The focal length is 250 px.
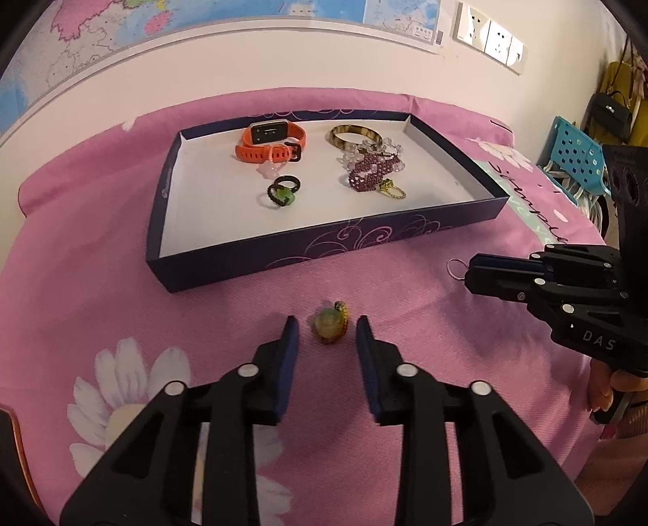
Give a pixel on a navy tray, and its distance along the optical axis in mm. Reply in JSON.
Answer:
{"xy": [283, 259], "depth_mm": 145}

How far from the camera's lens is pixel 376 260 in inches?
6.42

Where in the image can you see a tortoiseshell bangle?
[357, 135]

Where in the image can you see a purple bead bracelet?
(371, 172)

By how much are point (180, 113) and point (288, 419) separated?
0.349 meters

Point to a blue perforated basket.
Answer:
(574,158)

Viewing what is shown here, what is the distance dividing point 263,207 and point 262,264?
58mm

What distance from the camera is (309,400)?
0.106 meters

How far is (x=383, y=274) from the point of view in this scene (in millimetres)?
157

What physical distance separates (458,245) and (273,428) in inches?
7.14

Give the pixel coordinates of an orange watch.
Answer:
(271,141)

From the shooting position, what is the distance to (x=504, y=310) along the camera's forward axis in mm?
147

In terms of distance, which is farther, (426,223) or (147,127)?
(147,127)

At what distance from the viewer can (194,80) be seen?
22.8cm

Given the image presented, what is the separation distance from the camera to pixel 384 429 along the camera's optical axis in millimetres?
98

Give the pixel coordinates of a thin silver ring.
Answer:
(456, 268)

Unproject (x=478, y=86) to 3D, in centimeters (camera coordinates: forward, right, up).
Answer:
(34.7, 31.7, 36.4)

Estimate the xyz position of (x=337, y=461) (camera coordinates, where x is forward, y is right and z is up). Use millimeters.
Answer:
(87, 5, -92)

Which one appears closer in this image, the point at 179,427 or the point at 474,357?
the point at 179,427

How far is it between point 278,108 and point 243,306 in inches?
10.94

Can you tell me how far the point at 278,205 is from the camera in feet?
0.602

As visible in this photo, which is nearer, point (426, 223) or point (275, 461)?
point (275, 461)

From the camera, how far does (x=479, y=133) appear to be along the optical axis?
16.46 inches
